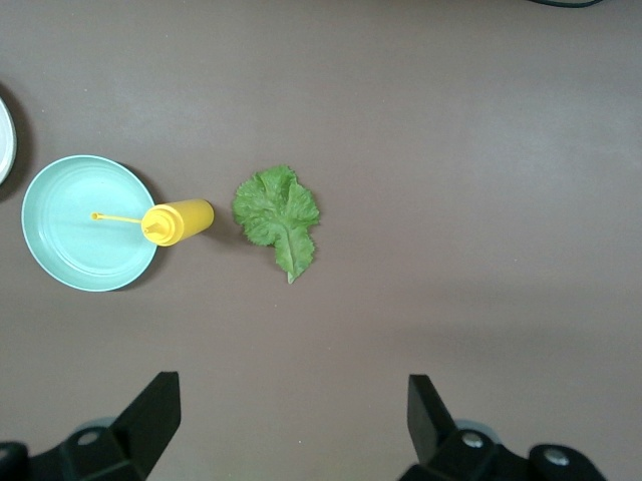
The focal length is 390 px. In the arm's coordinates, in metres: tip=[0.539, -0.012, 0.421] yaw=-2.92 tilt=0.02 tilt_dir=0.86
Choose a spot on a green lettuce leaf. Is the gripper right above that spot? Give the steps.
Green lettuce leaf: pixel (275, 209)
Going straight down, the gripper lands at: (317, 246)
Offset right in the image ≈ -0.060 m
Offset up in the image ≈ 0.057 m
Image right, in the arm's axes = (cos(yaw), sin(yaw)) = (cos(-2.92), sin(-2.92)) = (-0.976, -0.220)
Image up, in the arm's axes = (-sin(yaw), cos(yaw)) = (0.220, -0.976)
Move = offset right × image right + offset up × image up = -0.060 × (-0.976, -0.220) + 0.057 × (0.220, -0.976) = (0.071, -0.042) m
Target = tip + move = (0.539, -0.012) + (0.071, -0.042) = (0.610, -0.054) m
Length of the move = √(0.071² + (-0.042)²) = 0.082 m
Lined up (within 0.02 m)? 0.082 ≥ 0.02, so no
